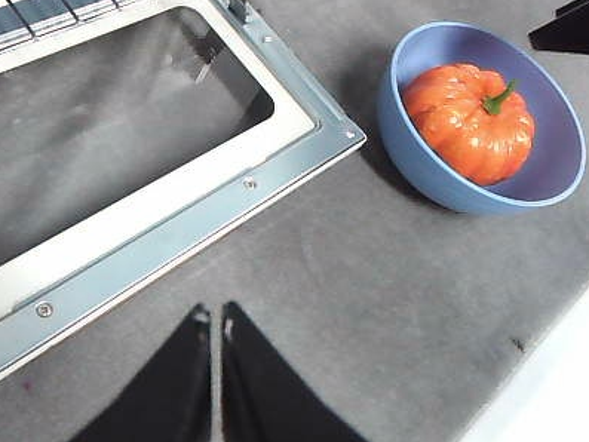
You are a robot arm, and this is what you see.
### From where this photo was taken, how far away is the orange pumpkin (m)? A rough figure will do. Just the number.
0.41

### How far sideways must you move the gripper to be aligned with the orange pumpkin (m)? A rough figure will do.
right 0.16

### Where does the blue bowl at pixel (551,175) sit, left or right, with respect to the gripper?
right

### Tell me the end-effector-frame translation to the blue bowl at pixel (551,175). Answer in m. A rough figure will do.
right 0.21, down 0.08, forward 0.28

